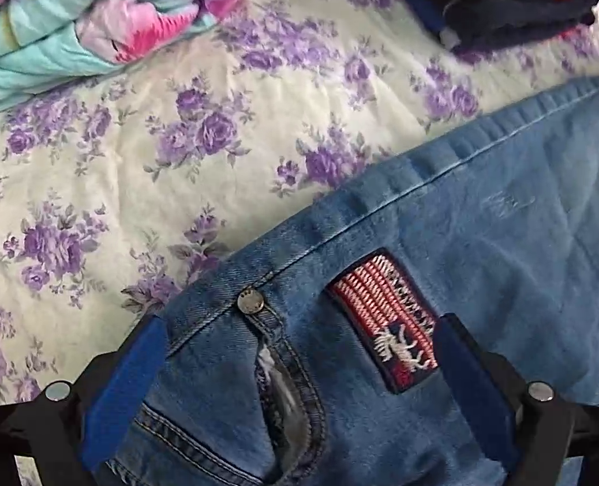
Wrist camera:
### Give me the range from the camera to the floral bedspread at 85,167. Report lengths in m.
Roughly 0.16 m from the viewpoint.

### Please report the distance between the lens and pixel 144,291. Report lengths in m.
About 0.15 m.

### Is the distance from the camera to pixel 539,346 smaller than the distance from the camera to pixel 352,113? Return a boolean.
true

### Estimate the distance from the camera to pixel 52,134. Report lengths in m.
About 0.16 m.

### Looking at this photo, what's the depth of pixel 321,361? Report lengths in m.
0.13 m from the camera.

### How far into the scene is pixel 53,319, counting from the camera? Report lengths in m.
Roughly 0.14 m.

### Can you measure pixel 321,361 to the floral bedspread at 85,167? Report lengths in m.
It's about 0.15 m.

